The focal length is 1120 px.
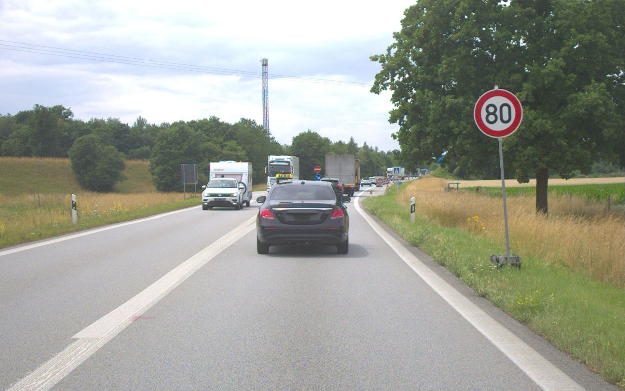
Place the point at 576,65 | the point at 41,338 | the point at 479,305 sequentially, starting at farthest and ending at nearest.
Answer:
the point at 576,65
the point at 479,305
the point at 41,338

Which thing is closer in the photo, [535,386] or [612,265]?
[535,386]

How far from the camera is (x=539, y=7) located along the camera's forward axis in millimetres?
36924

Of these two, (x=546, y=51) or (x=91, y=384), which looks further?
(x=546, y=51)

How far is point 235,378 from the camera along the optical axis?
27.8 ft

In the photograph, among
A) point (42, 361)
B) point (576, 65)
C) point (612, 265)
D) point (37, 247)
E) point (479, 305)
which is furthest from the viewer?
point (576, 65)

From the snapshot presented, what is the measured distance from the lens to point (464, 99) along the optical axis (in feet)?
125

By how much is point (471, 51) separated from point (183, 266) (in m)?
21.5

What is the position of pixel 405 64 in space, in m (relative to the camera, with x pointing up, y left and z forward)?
(4.56, -3.45, 40.37)

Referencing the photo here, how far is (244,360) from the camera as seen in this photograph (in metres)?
9.23

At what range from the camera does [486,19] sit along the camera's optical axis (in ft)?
125

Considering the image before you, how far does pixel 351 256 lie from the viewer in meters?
21.5

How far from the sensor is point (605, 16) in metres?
36.5

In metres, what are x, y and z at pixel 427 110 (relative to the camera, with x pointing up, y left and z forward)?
(2.91, -4.24, 40.28)

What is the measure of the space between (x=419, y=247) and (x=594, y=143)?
22.2m

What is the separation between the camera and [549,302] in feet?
41.0

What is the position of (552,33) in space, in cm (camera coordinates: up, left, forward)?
(573, -883, 4074)

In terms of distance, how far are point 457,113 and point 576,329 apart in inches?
1093

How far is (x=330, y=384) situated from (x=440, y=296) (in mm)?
6448

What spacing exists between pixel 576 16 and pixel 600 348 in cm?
2894

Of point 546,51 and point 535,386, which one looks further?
point 546,51

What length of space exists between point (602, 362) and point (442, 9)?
30.8 m

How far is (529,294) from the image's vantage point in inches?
521
